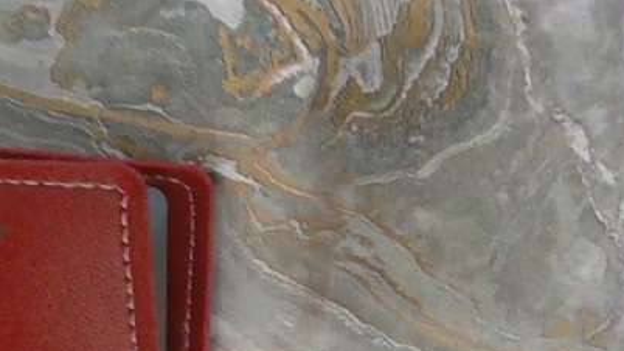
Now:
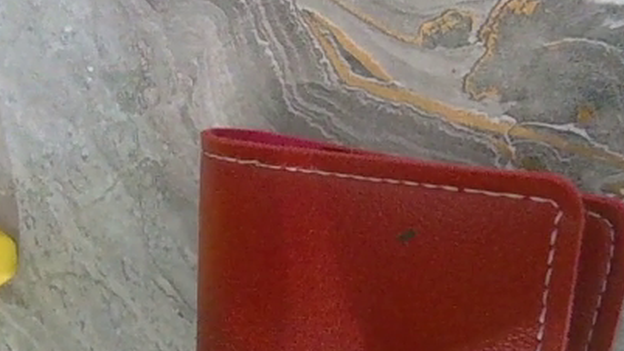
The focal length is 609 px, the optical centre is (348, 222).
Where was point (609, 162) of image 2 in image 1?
[185, 134]
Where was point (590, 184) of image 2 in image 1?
[173, 154]
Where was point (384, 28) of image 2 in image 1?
out of view
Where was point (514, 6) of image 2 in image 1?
[83, 1]
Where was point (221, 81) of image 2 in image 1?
out of view
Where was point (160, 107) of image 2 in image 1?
out of view
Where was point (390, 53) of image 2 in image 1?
out of view
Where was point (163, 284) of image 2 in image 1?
out of view
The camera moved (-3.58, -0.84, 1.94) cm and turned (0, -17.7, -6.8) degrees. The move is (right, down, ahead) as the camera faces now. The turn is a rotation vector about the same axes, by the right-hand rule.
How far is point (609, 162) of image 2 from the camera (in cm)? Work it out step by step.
In image 1: (185, 134)
Lens distortion: small
Without the rotation = (185, 134) rotated by (0, 17.7, 6.8) degrees = (388, 130)
Disparity in x = 388 − 609 = -221 px
Pixels from centre = 388 − 348 = 40 px
Depth = (focal length × move right − pixels from centre × move ahead) ÷ disparity = (609 × (-3.58) − 40 × 1.94) ÷ (-221) = (-2180.22 − 77.6) ÷ (-221) = -2257.82 ÷ (-221) = 10.2 cm
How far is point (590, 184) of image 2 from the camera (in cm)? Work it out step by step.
In image 1: (173, 154)
Lens distortion: small
Without the rotation = (173, 154) rotated by (0, 17.7, 6.8) degrees = (374, 148)
Disparity in x = 374 − 590 = -216 px
Pixels from centre = 374 − 348 = 26 px
Depth = (focal length × move right − pixels from centre × move ahead) ÷ disparity = (609 × (-3.58) − 26 × 1.94) ÷ (-216) = (-2180.22 − 50.44) ÷ (-216) = -2230.66 ÷ (-216) = 10.3 cm
